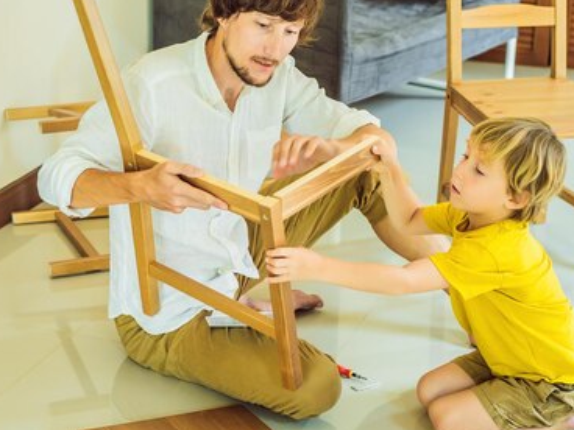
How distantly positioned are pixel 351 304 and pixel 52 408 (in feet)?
2.82

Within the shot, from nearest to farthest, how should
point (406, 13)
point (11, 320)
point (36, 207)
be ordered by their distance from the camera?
point (11, 320)
point (36, 207)
point (406, 13)

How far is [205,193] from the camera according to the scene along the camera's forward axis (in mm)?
2286

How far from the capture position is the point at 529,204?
2462 millimetres

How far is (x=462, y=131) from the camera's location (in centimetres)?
451

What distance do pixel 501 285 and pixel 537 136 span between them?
0.29 m

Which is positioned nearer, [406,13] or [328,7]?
[328,7]

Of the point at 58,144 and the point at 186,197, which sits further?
the point at 58,144

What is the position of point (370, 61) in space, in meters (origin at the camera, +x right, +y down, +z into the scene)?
(0.27, -0.49, 4.15)

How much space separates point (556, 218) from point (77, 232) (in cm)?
138

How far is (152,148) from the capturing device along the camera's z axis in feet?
8.54

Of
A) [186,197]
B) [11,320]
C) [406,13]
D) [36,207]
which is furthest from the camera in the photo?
[406,13]

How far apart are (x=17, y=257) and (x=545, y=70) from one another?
9.21 feet

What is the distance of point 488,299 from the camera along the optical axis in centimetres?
256

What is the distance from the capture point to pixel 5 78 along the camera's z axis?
11.4 ft

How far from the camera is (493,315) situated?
2.58 meters

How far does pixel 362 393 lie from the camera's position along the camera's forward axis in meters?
2.77

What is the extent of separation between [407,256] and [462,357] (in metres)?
0.44

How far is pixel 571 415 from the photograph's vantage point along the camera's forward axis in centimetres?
261

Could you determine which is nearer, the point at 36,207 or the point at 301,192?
the point at 301,192

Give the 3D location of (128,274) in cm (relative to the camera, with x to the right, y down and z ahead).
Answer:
(-33, 12, 267)

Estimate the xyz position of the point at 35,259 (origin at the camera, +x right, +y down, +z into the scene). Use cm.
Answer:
(-66, 12, 335)

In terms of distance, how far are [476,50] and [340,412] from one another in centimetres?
227
